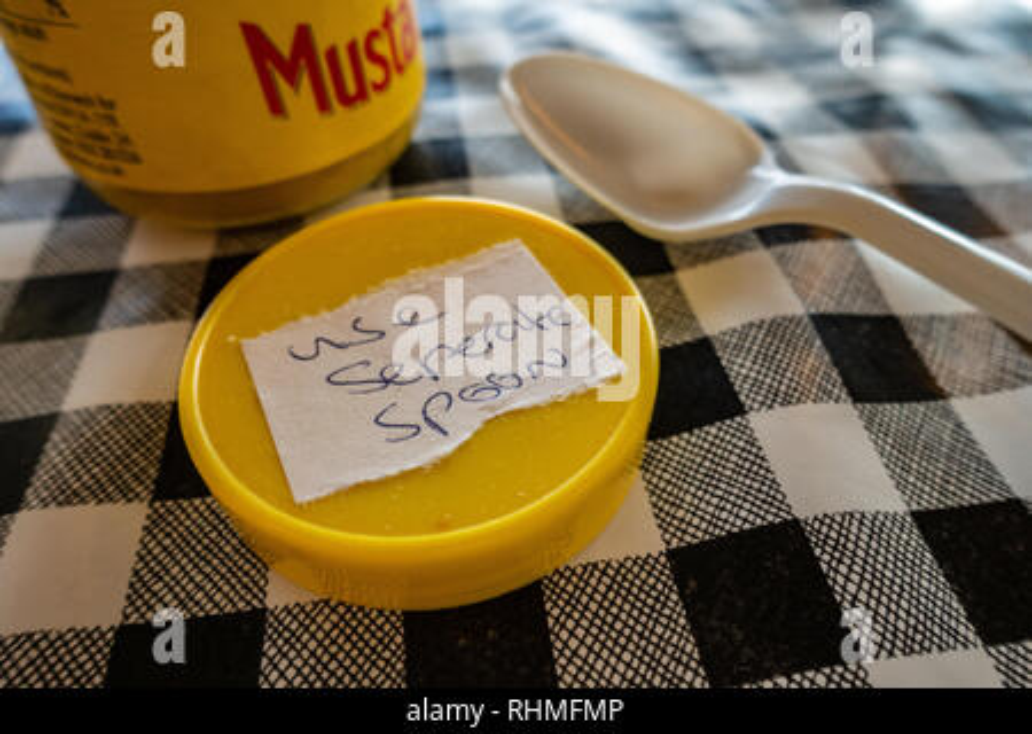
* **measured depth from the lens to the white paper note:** 5.7 in
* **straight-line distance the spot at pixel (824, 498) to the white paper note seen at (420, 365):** 2.6 in
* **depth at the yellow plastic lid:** 5.0 in
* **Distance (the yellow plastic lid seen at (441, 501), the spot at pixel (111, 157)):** 3.5 in
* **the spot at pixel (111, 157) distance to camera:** 6.3 in
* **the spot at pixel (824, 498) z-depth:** 5.5 in
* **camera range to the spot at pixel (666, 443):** 5.8 in
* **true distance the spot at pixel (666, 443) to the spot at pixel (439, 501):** 1.6 in
